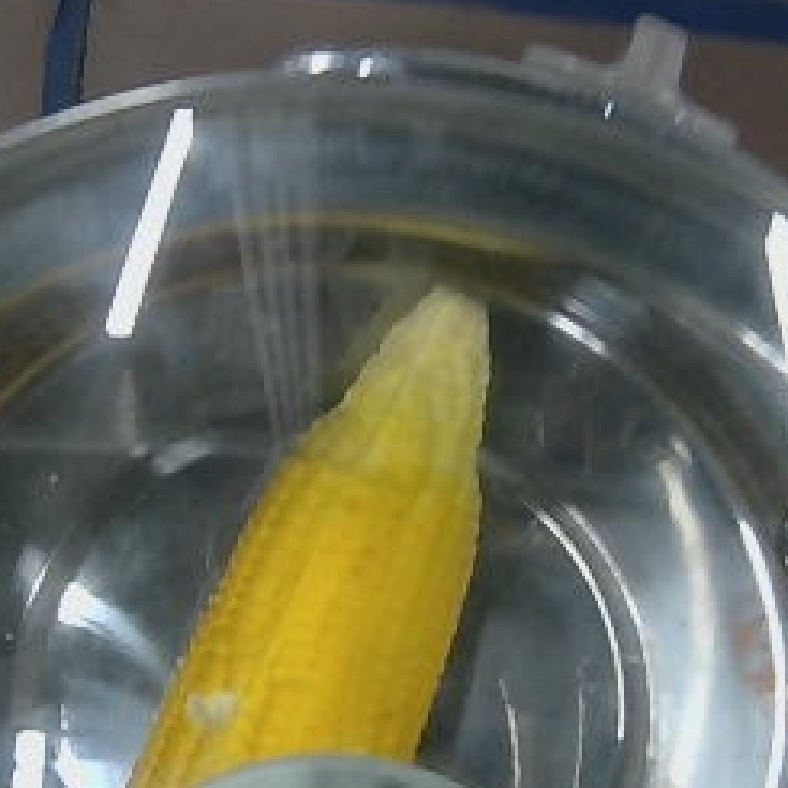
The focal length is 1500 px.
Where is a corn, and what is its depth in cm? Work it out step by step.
Location: (320, 651)
Opposite edges: (234, 551), (448, 646)
Span in the image = sqrt((448 - 234)^2 + (646 - 551)^2) = 234 px
True span ≈ 4.3 cm
Depth = focal length * true span / span in the image = 1500 * 4.3 / 234 = 27.6 cm
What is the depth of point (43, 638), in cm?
30.9
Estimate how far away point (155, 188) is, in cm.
22.0
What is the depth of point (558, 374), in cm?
28.5
